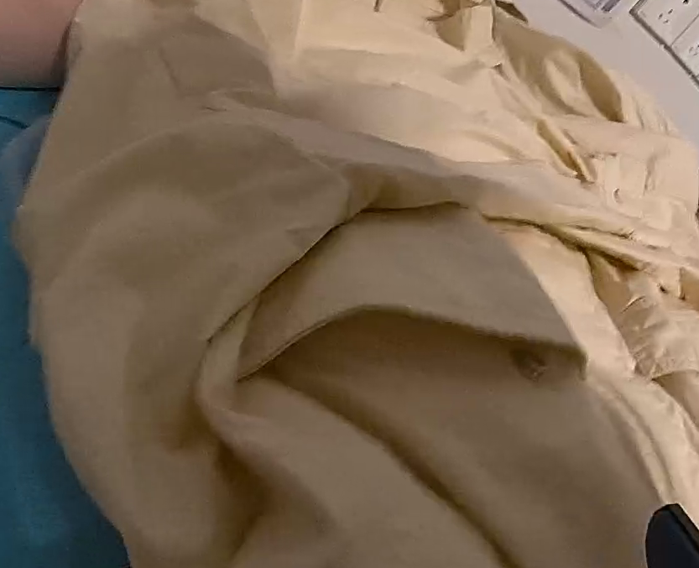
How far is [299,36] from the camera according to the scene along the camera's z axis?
235 mm

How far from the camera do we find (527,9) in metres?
0.452

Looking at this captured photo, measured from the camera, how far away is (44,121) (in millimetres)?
178

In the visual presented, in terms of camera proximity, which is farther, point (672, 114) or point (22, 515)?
point (672, 114)

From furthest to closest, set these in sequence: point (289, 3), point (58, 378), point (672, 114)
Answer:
point (672, 114), point (289, 3), point (58, 378)

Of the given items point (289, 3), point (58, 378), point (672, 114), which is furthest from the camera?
point (672, 114)

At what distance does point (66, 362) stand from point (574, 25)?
22.14 inches

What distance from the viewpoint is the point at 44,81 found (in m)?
0.179

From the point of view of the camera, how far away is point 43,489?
0.103m

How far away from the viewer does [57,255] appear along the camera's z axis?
0.106 meters

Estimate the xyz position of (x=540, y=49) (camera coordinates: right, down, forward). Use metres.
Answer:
(0.156, -0.212, 0.394)

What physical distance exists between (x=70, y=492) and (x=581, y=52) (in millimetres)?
458

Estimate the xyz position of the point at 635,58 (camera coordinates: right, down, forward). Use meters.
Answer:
(0.326, -0.288, 0.507)

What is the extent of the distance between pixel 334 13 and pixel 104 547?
275 mm

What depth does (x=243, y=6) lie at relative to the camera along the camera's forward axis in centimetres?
20.1

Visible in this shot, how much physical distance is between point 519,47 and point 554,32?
120 millimetres

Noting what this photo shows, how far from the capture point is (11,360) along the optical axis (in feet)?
0.392

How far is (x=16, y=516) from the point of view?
0.310 ft

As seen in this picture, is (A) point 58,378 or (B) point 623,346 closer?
(A) point 58,378

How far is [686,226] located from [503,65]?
0.217m

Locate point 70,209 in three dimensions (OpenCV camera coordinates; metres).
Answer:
(-0.068, -0.020, 0.110)

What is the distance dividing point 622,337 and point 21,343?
0.857ft
